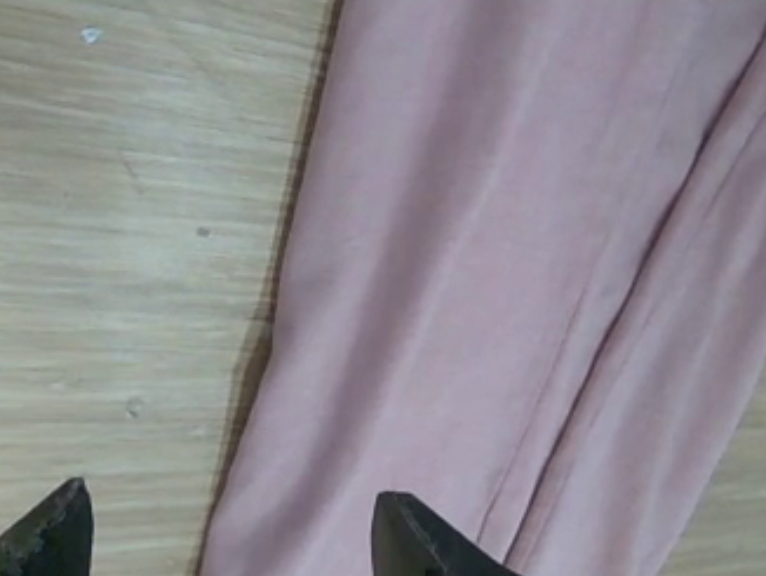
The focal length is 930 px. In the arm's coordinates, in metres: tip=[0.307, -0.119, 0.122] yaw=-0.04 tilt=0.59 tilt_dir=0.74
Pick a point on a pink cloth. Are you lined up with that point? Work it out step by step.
Pink cloth: at (623, 41)
Spot straight below the gripper: (55, 278)
Gap right in the picture ≈ 0.174 m
Gap up in the picture ≈ 0.052 m
Picture right, in the arm's axes = (cos(yaw), sin(yaw)) = (cos(-0.04), sin(-0.04)) = (0.999, -0.040)
Picture up, in the arm's axes = (-sin(yaw), cos(yaw)) = (0.040, 0.999)
Move = gap right * picture right + gap up * picture up = 0.174 * (0.999, -0.040) + 0.052 * (0.040, 0.999) = (0.176, 0.045) m
Target = tip + move = (0.307, -0.119) + (0.176, 0.045) = (0.483, -0.074) m
Distance to move = sqrt(0.176^2 + 0.045^2) = 0.182 m
Lined up (within 0.02 m)? 0.182 >= 0.02, so no
